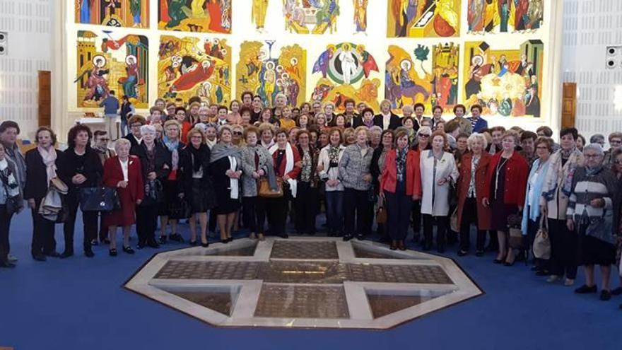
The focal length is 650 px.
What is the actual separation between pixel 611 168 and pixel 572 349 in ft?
10.4

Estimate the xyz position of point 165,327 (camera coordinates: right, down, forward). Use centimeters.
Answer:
(-140, 146, 623)

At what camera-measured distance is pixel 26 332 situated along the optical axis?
603 centimetres

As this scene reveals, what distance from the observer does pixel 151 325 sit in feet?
20.6

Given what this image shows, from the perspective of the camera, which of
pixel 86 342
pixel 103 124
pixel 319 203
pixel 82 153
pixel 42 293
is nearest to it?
pixel 86 342

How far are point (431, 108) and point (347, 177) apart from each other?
10830mm

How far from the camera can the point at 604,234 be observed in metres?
7.45

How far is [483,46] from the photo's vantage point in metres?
19.7

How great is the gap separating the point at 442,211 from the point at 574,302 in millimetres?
2740

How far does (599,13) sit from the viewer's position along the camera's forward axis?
1806cm

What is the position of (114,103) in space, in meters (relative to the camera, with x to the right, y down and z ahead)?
(-5.59, -2.03, 18.47)

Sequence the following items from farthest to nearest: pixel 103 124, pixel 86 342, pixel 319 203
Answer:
pixel 103 124, pixel 319 203, pixel 86 342

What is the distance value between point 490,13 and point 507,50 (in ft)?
4.24

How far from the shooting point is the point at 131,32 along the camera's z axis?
19.3 m

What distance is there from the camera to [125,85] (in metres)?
19.3

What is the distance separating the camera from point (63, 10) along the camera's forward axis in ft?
61.1

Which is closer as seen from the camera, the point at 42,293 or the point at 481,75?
the point at 42,293

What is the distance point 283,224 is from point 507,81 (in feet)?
36.5

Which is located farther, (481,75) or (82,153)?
(481,75)

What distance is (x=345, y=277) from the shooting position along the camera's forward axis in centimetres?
823

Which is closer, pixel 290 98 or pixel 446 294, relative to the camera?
pixel 446 294

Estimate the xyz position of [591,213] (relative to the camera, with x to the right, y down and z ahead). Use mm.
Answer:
(3234, 439, 7461)

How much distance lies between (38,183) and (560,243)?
6.84 metres
